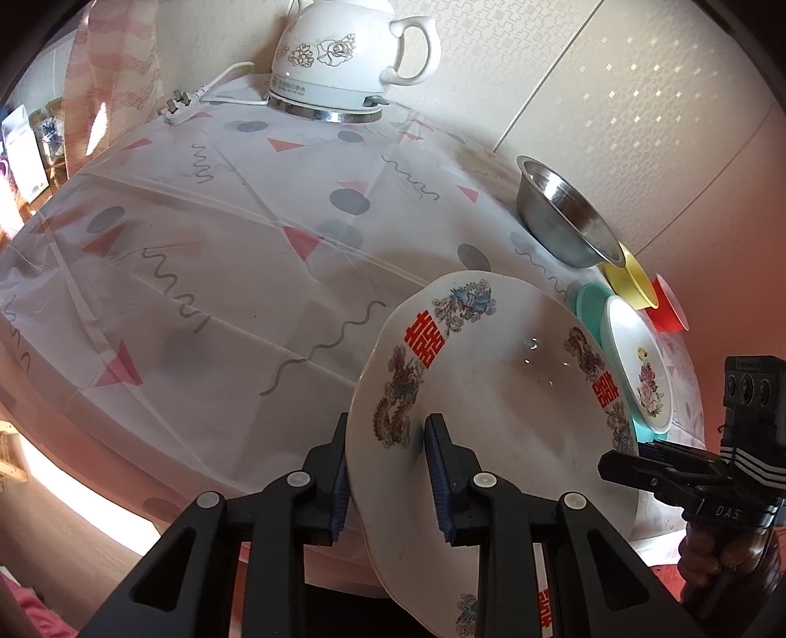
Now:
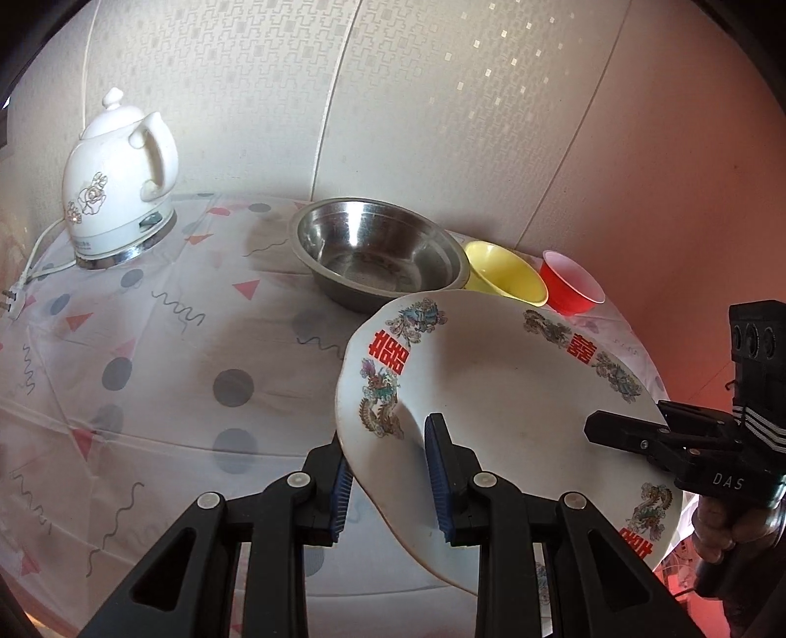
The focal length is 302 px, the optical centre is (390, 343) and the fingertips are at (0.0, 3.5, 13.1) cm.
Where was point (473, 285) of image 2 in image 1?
[613, 271]
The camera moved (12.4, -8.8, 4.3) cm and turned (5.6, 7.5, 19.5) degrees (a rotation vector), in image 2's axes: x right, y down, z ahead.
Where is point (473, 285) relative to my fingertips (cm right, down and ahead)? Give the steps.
Same point in image 1: (613, 271)
Lens distortion: too large to triangulate
Depth by eye ≈ 31.8 cm
Right of the camera ≈ 9.1 cm
Down from the camera ≈ -6.3 cm
From the fingertips = (right, down, depth) - fingertips = (9.1, -6.3, 31.8) - (0.0, 3.5, 13.1) = (9.1, -9.8, 18.7) cm
Would the fingertips close on that exact spot? no
